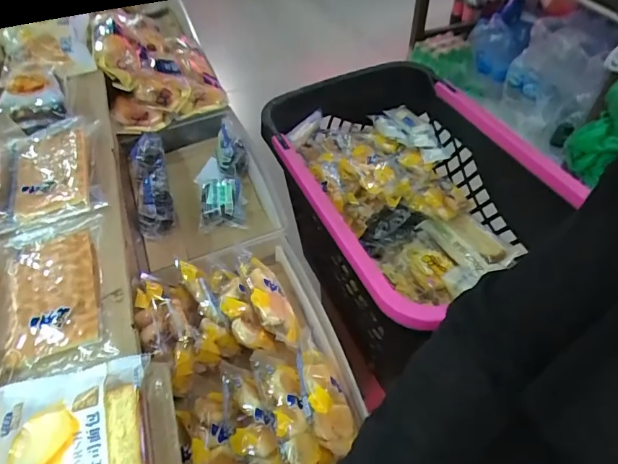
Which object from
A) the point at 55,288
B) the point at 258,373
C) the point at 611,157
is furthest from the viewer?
the point at 611,157

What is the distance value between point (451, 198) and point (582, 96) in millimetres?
1010

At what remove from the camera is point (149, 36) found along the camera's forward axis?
82.9 cm

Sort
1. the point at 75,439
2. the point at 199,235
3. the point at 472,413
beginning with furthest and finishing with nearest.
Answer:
the point at 199,235 > the point at 472,413 > the point at 75,439

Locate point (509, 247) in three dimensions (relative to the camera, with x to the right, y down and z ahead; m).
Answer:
(0.369, 0.029, 0.814)

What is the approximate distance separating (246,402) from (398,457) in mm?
172

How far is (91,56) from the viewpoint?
0.654m

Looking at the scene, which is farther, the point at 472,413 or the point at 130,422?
the point at 472,413

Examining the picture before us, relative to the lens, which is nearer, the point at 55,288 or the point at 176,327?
the point at 55,288

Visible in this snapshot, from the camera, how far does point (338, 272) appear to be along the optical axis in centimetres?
85.7

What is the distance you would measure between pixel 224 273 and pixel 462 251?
19.51 inches

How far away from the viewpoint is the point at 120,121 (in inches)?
28.02

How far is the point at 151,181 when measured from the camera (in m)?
0.678

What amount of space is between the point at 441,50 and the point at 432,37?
0.068 meters

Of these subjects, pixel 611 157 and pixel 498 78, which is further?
pixel 498 78

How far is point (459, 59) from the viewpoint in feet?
6.496

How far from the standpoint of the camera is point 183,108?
745mm

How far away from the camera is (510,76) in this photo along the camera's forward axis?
1920 mm

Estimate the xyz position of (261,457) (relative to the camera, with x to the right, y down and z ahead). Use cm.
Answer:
(-4.4, 20.9, 40.4)

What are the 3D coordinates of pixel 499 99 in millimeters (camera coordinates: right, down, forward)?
(885, -616, 2064)

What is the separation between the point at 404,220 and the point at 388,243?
0.057 meters

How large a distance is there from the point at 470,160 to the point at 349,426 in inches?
23.95

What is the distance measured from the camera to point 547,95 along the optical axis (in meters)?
1.658
